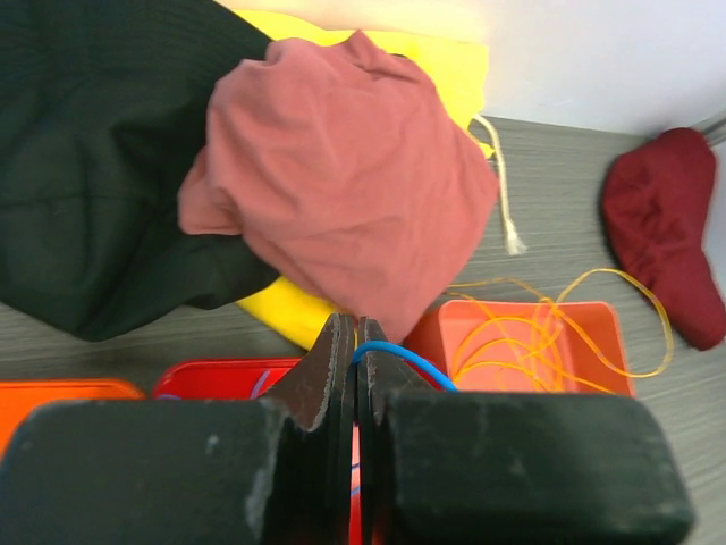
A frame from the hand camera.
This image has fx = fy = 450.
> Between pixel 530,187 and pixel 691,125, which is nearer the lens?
pixel 530,187
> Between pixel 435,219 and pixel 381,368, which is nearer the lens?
pixel 381,368
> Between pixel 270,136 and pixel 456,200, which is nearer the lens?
pixel 270,136
